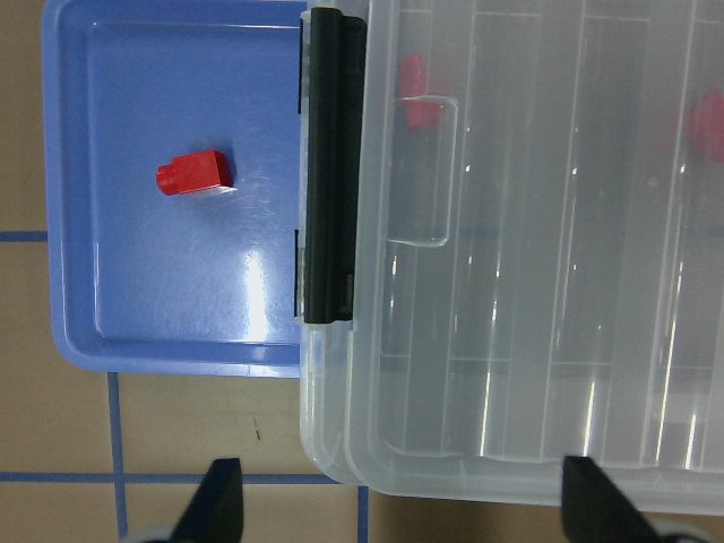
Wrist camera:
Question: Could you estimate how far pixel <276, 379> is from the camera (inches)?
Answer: 19.6 in.

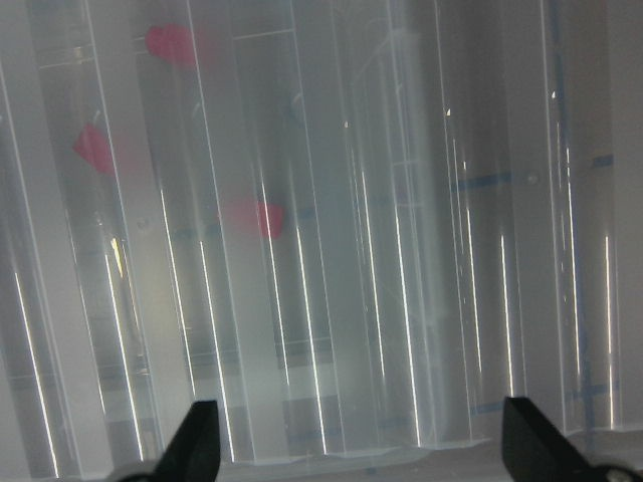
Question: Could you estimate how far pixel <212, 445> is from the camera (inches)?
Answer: 5.4 in.

